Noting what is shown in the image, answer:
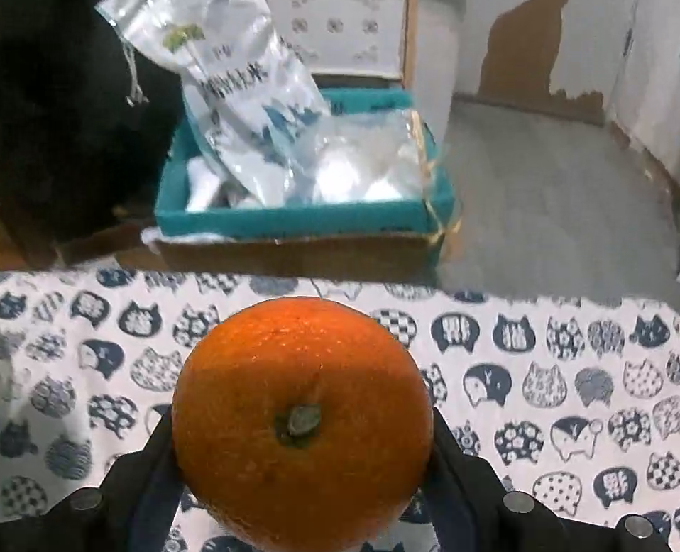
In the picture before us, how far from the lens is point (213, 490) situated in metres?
0.079

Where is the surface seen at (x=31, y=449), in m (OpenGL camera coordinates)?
(-0.224, -0.125, -0.243)

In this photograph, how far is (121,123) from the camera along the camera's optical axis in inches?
21.80

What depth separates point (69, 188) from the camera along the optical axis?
1.970 feet

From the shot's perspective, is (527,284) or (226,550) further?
(527,284)

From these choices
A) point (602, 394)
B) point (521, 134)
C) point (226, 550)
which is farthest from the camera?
point (521, 134)

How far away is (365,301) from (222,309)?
11.5 cm

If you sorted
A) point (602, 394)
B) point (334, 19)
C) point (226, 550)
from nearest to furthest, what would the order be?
1. point (226, 550)
2. point (602, 394)
3. point (334, 19)

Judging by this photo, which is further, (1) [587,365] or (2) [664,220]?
(2) [664,220]

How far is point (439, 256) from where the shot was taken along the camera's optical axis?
0.572 metres

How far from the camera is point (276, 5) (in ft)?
1.892

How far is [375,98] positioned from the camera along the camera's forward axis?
0.659m

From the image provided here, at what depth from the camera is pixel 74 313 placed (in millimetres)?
322

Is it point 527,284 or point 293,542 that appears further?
point 527,284

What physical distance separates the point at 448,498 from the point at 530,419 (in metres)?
0.267

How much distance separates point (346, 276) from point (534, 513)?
0.499m

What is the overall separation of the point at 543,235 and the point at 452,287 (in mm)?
334

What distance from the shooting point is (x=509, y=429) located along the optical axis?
11.82 inches

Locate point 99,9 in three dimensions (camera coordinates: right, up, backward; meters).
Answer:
(-0.264, 0.314, -0.379)

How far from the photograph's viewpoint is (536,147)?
1.333 m

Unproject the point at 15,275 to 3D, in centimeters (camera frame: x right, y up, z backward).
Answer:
(-33.2, 0.6, -36.2)

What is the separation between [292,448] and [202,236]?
0.443 m

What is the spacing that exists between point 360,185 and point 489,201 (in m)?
0.696
